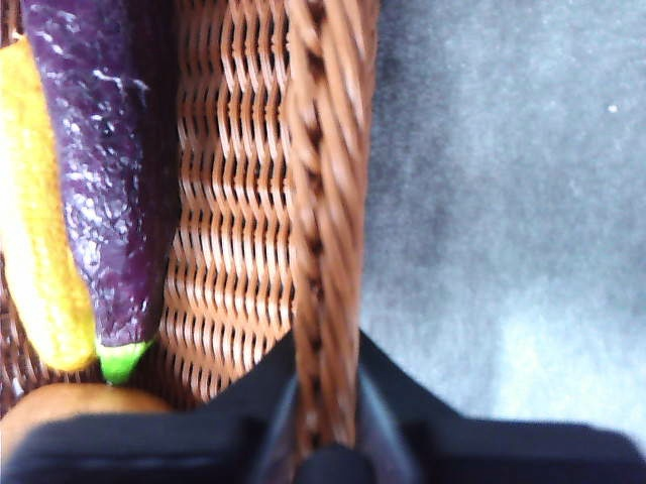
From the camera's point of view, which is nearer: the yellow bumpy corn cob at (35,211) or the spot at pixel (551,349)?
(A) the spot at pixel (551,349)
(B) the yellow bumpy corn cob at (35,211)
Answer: (A)
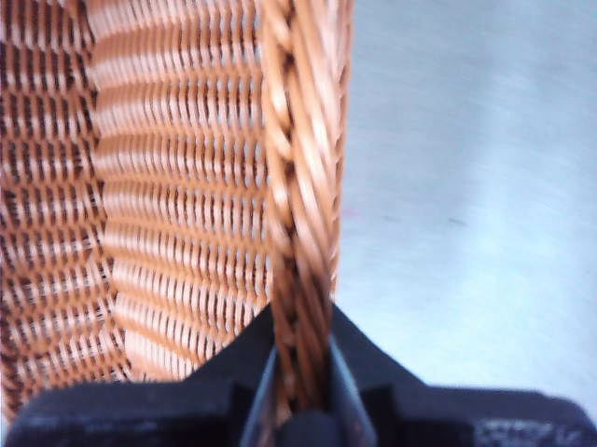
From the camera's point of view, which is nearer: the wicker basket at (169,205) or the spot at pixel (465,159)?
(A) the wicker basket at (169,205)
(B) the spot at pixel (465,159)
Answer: (A)
